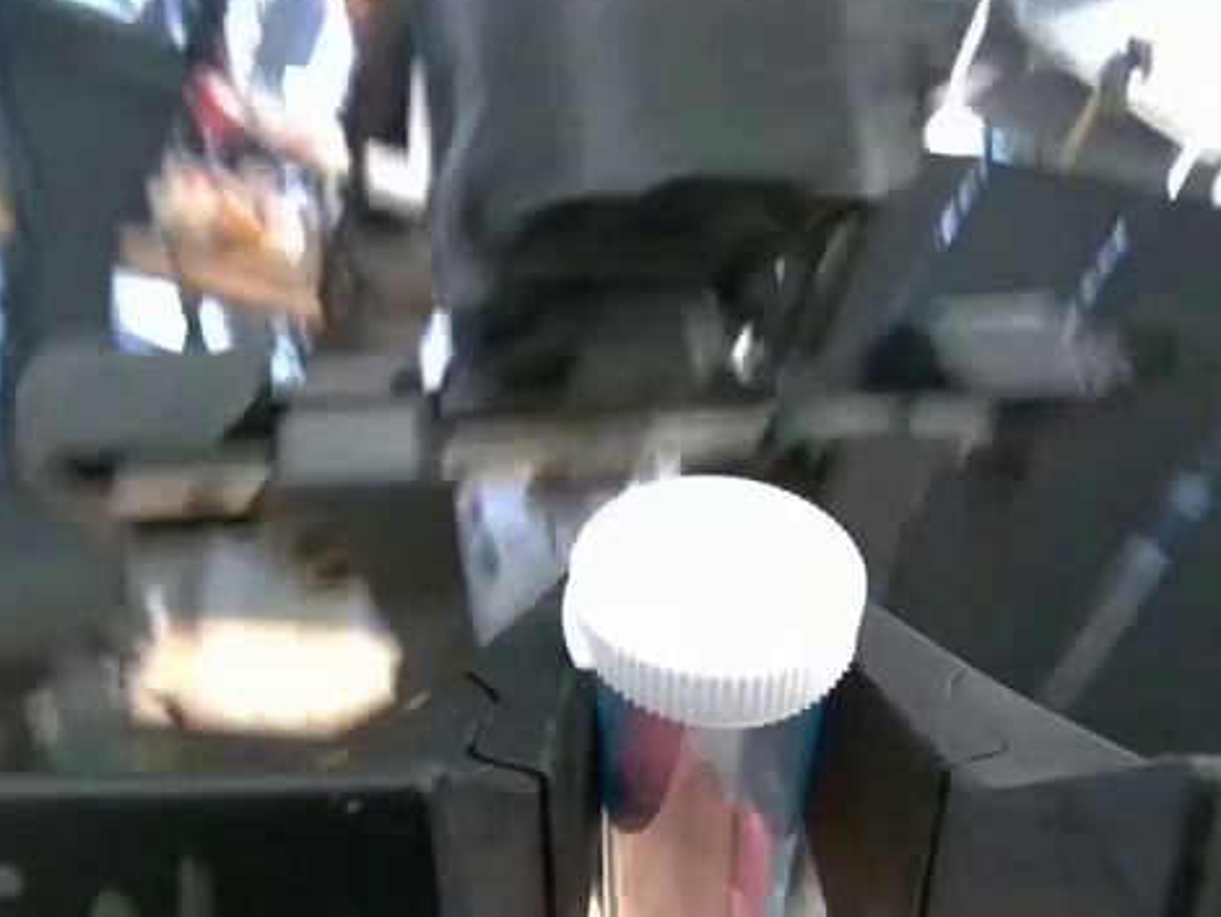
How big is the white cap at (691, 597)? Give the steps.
Physical span ≈ 2.5 cm
Endpoints: (569, 577), (858, 626)
Apparent span = √((858 − 569)² + (626 − 577)²) = 293 px
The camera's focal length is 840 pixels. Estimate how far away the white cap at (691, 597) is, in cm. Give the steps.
Depth = focal length × physical span ÷ apparent span = 840 × 2.5 ÷ 293 = 7.2 cm
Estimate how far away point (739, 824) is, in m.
0.077
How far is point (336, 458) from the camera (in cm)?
12.4
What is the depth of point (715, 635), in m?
0.069
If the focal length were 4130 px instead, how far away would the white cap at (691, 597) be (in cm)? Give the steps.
Depth = focal length × physical span ÷ apparent span = 4130 × 2.5 ÷ 293 = 35.2 cm
